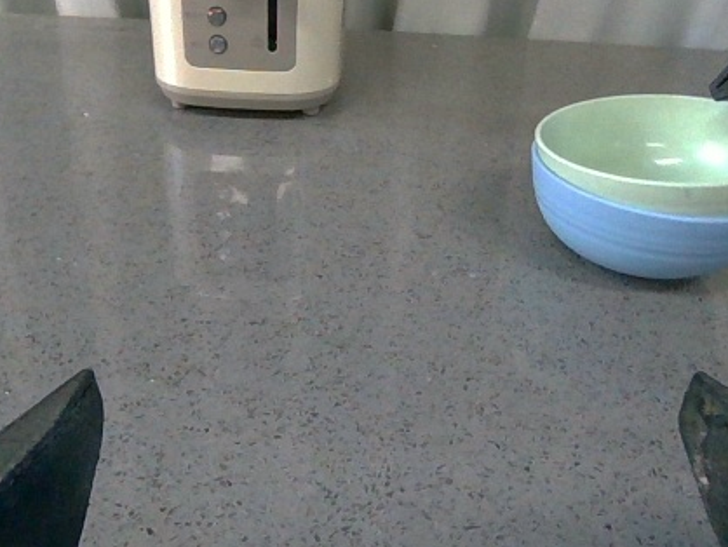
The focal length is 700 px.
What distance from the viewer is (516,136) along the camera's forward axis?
561mm

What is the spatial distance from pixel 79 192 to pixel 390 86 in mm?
319

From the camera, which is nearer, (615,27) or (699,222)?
(699,222)

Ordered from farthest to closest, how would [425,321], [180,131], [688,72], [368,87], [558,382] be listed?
[688,72] → [368,87] → [180,131] → [425,321] → [558,382]

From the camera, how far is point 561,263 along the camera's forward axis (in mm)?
404

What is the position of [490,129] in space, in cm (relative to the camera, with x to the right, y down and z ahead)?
(10.3, -11.8, 57.2)

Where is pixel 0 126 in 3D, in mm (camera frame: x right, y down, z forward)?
(-285, -115, 523)

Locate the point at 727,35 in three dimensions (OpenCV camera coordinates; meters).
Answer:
(0.408, -0.268, 0.794)

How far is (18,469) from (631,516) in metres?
0.24

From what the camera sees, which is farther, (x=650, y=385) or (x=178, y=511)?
(x=650, y=385)

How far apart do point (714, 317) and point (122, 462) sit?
29.8 centimetres

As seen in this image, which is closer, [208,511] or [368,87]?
[208,511]

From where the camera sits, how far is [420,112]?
0.59m

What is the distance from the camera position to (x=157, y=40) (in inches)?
20.29

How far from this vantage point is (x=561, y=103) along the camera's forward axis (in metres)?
0.64

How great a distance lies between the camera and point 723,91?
379mm

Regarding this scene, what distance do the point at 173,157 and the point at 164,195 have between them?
59 mm

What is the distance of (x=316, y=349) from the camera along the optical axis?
329mm

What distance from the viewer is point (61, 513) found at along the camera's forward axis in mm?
85

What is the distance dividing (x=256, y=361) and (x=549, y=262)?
0.602 feet

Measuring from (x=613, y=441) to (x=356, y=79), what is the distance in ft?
1.51

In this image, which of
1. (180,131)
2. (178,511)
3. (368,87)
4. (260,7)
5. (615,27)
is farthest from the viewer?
(615,27)

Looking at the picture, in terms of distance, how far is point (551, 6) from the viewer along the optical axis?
30.41 inches
